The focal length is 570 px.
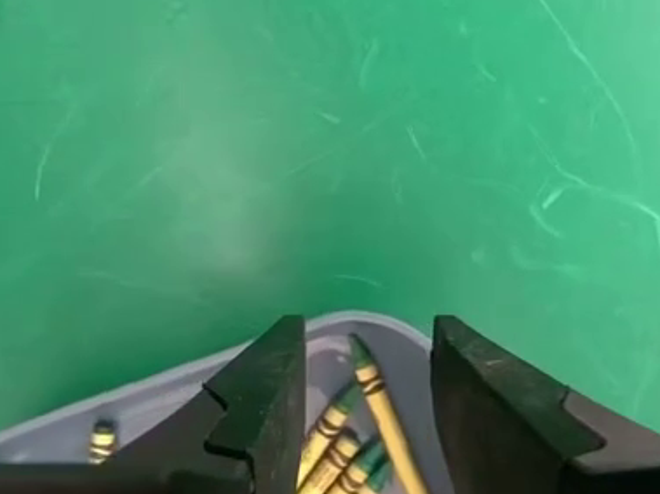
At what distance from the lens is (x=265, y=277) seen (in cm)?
24.1

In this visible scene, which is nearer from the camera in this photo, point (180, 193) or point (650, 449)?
point (650, 449)

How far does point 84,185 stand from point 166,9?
8.3cm

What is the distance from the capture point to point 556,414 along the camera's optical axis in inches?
2.71

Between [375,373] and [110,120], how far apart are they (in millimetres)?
155

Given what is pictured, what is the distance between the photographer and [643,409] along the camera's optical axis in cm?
24.3

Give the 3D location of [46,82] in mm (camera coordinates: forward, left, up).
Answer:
(240, 121, 70)

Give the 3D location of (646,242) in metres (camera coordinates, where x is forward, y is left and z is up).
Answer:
(0.244, -0.137, 0.002)

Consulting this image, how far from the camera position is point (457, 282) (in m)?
0.242

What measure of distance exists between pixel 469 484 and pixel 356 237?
161 millimetres

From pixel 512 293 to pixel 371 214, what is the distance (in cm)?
6.9

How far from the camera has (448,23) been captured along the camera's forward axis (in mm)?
243

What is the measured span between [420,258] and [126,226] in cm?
12.6

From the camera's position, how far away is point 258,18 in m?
0.241

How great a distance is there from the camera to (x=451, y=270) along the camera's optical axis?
0.242 metres

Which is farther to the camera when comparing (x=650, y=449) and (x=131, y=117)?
(x=131, y=117)

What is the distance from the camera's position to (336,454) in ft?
0.769

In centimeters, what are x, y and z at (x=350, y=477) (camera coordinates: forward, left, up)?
(23.4, -0.9, -9.6)

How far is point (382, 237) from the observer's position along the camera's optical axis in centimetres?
24.2

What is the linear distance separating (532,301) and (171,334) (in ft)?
0.507
